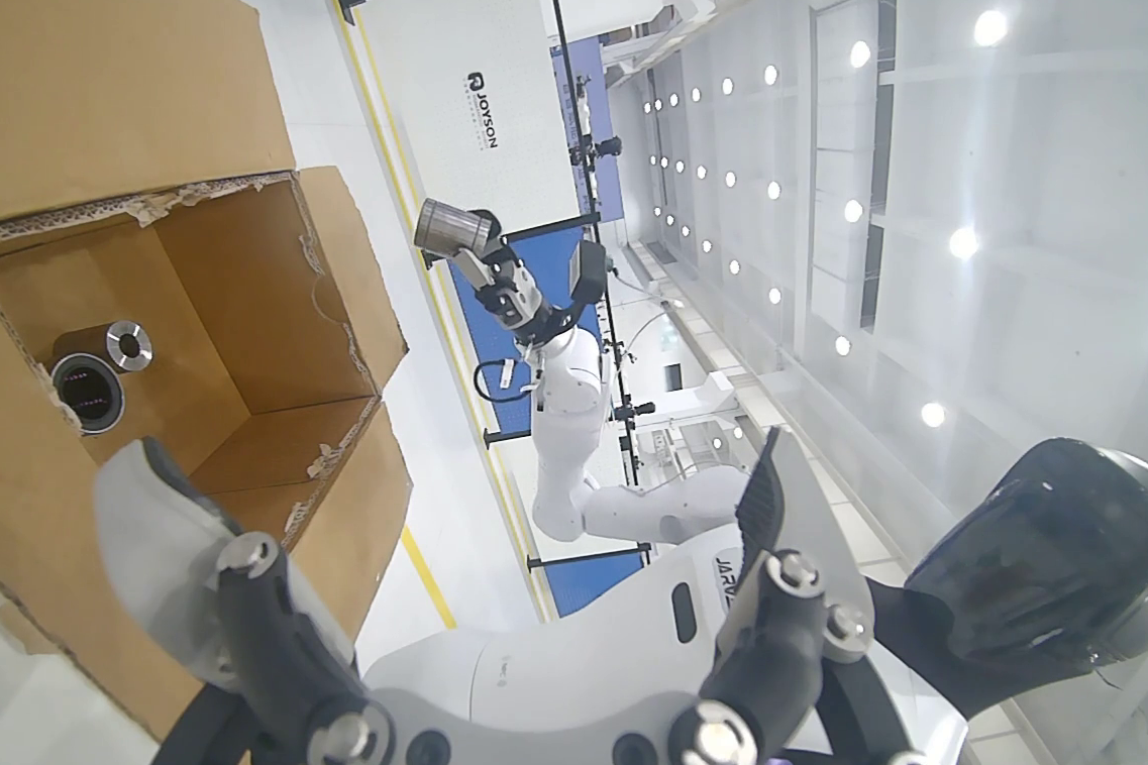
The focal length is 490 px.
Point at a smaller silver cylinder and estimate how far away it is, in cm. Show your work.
Pixel: (444, 227)
Opposite edges: (417, 221), (487, 243)
Size in the image = sqrt((487 - 417)^2 + (243 - 221)^2) = 73 px
Physical size: about 7.5 cm
Distance = focal length * physical size / size in the image = 490 * 7.5 / 73 = 50.3 cm
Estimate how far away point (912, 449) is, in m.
5.153
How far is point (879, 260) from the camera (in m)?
5.263
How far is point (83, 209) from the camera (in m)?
0.215
